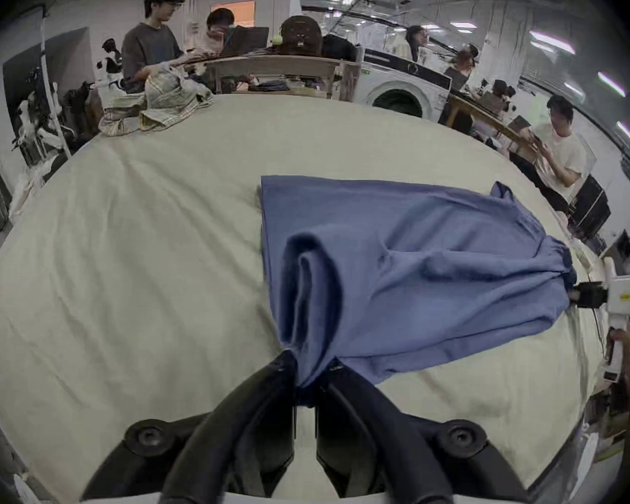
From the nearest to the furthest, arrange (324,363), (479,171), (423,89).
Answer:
1. (324,363)
2. (479,171)
3. (423,89)

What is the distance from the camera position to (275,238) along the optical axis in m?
0.19

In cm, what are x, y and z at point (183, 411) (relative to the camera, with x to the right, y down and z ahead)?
(-8.8, 10.7, 9.6)

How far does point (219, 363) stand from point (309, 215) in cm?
15.5

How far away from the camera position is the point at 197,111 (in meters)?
0.46

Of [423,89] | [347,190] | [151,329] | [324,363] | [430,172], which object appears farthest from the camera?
[423,89]

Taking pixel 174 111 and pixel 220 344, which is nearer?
pixel 220 344

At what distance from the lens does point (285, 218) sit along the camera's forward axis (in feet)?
0.67

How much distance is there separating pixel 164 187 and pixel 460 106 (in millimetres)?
1605

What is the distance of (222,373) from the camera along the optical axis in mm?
120

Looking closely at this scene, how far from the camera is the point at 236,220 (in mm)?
207

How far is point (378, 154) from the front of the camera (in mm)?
363

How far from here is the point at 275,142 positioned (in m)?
0.34

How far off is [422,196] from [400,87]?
1166 millimetres

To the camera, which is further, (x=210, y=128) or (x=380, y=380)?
(x=210, y=128)

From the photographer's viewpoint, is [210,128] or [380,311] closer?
[380,311]

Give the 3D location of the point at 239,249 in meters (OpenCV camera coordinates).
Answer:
(-0.068, -0.002, 0.185)

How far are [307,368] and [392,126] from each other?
66.0 centimetres

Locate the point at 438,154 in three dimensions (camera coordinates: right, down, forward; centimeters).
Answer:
(32.2, -25.3, 45.3)

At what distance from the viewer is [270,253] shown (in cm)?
18.4

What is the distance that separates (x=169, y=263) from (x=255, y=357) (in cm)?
11.7

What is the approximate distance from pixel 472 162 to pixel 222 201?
677 mm

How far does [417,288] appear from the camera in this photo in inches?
7.06
